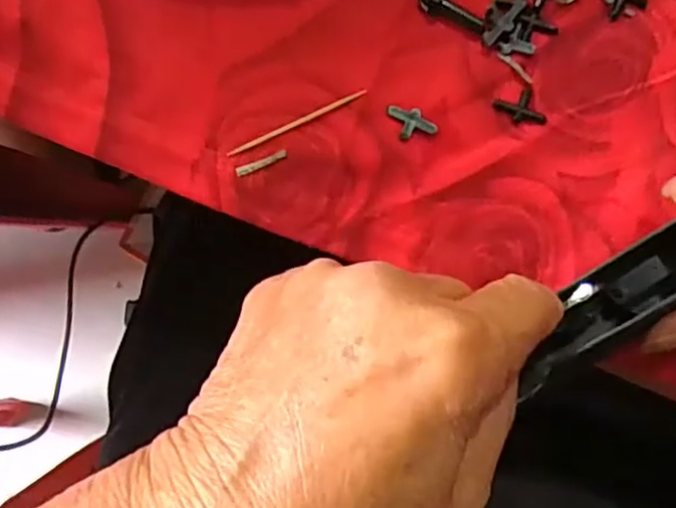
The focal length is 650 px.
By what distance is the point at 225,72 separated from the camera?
0.276m

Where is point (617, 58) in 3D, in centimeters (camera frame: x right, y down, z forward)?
(11.0, -7.7, 25.8)

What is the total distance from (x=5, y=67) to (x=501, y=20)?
21.4 centimetres

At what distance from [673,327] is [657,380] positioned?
3.9cm

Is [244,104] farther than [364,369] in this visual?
Yes

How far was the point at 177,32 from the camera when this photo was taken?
0.919 feet

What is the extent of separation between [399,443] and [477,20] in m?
0.185

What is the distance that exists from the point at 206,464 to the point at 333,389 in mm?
36

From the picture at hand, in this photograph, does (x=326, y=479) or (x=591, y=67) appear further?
(x=591, y=67)

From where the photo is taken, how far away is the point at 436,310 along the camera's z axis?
0.508 feet

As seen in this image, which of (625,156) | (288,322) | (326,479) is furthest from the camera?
(625,156)

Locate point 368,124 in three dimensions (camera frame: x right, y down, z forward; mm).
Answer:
(12, -53, 267)

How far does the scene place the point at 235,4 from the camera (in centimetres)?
27.9

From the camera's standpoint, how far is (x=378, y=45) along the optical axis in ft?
0.883

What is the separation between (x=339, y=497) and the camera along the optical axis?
14.5 centimetres

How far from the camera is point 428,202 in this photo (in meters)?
0.264

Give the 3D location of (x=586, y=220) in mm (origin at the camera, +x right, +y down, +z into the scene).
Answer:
(99, -13, 258)

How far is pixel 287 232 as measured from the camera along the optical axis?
27.1cm

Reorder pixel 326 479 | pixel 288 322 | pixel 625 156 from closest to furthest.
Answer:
1. pixel 326 479
2. pixel 288 322
3. pixel 625 156

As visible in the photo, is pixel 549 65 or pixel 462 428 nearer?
pixel 462 428

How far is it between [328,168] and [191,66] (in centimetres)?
7.5

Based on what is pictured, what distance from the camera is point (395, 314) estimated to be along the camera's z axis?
15.5 cm

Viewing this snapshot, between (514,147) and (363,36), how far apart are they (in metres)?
0.077
